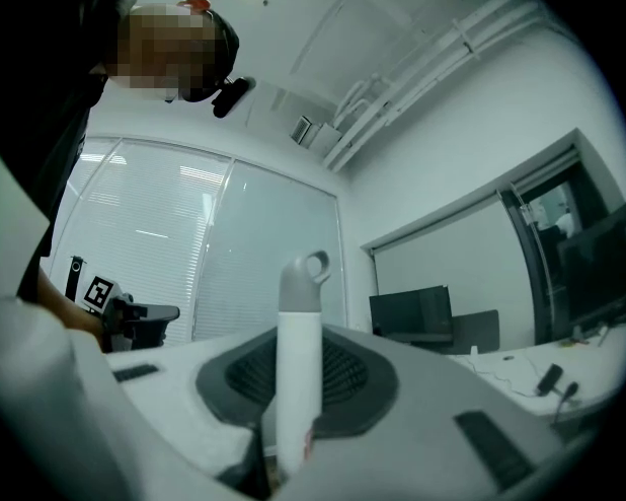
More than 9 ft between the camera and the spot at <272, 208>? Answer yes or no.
No
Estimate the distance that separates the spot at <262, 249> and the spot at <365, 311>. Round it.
Approximately 4 ft
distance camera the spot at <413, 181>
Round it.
Approximately 4 ft
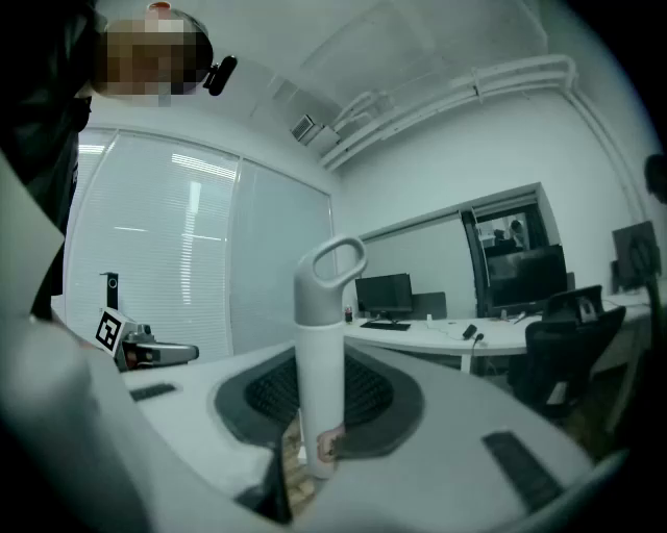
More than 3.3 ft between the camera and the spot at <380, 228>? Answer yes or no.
Yes
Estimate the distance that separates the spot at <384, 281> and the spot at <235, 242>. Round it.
Approximately 5 ft
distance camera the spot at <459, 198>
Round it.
Approximately 4 ft
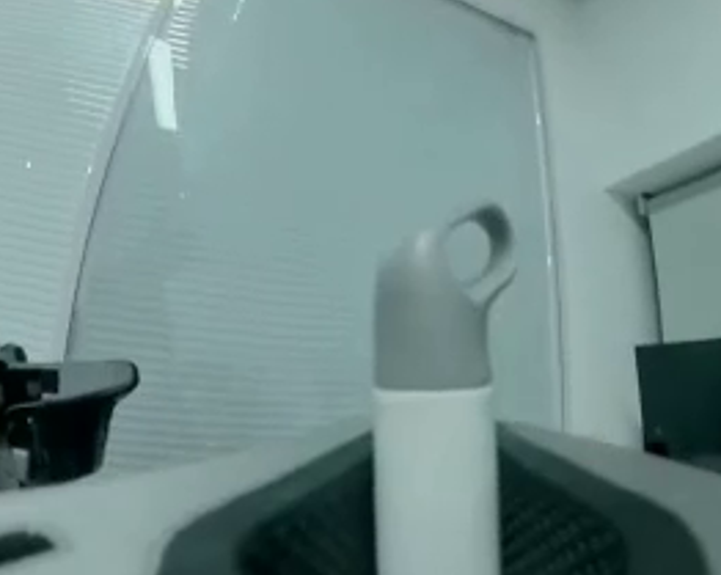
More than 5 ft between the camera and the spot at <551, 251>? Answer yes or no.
No
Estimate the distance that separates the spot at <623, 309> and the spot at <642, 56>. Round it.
Approximately 3 ft
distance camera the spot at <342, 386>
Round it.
Approximately 3 ft
